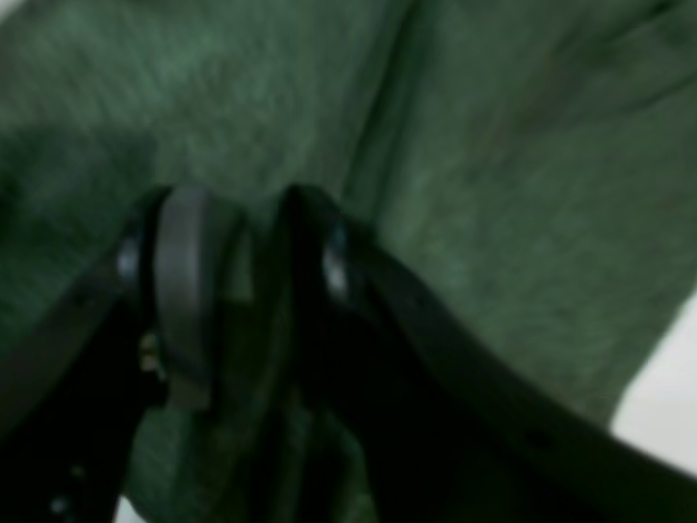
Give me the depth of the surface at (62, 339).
70 millimeters.
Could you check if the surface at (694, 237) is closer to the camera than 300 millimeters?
Yes.
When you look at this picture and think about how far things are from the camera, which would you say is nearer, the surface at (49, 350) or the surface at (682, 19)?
The surface at (49, 350).
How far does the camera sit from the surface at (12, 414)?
56 millimeters.
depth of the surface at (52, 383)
61 millimeters.
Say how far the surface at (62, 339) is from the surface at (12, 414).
16 millimeters.
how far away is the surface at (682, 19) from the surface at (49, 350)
177 millimeters.
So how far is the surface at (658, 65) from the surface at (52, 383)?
166 millimeters.
